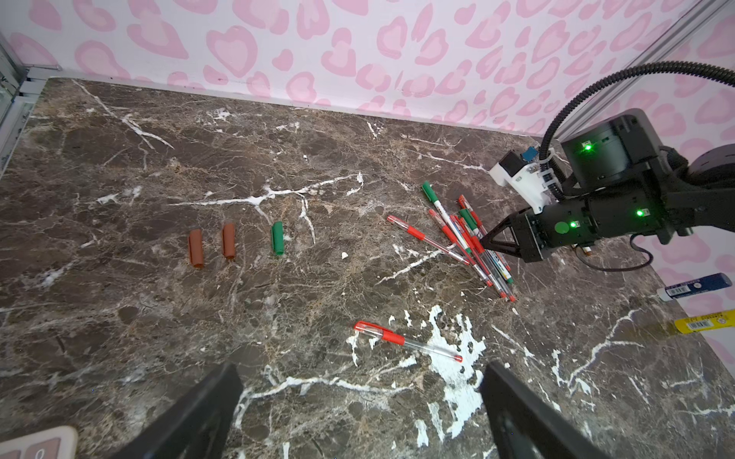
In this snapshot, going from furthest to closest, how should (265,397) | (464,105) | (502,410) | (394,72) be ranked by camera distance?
1. (464,105)
2. (394,72)
3. (265,397)
4. (502,410)

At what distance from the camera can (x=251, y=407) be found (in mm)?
252

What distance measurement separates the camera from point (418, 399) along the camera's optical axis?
0.303m

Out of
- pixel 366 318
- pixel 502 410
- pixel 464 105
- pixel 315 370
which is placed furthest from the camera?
pixel 464 105

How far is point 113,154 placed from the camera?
1.079 feet

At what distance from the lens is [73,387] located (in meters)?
0.221

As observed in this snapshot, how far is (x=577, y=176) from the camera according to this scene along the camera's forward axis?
28.6cm

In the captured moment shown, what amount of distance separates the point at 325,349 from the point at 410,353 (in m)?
0.108

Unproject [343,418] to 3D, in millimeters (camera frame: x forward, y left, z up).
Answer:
(271, 14, -187)

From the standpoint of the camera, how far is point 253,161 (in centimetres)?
39.1

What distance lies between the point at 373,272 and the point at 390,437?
0.578 ft

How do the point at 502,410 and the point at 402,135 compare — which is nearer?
the point at 502,410

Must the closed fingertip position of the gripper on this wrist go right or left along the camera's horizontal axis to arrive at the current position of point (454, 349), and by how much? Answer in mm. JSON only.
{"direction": "right", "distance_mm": 132}

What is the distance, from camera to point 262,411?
253 mm

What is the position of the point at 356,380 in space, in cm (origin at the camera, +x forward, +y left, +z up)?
(29.1, 0.2, -16.0)

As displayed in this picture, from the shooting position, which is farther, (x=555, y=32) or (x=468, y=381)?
(x=555, y=32)

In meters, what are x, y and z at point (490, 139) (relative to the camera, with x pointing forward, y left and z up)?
(0.641, -0.332, 0.208)

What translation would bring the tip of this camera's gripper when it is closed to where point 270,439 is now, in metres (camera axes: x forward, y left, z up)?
(0.151, 0.082, -0.137)

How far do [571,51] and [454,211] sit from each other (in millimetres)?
456

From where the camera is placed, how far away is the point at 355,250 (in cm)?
37.2

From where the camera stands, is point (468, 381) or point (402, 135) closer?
point (468, 381)

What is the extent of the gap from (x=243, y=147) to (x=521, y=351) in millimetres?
505

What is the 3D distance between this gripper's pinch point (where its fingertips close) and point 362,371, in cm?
22.9

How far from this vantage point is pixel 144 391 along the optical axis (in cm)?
23.4

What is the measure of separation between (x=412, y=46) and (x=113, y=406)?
61.4 cm

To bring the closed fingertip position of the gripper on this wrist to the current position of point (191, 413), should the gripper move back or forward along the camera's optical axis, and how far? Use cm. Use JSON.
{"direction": "back", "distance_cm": 2.4}

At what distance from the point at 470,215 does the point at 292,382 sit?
38.1 cm
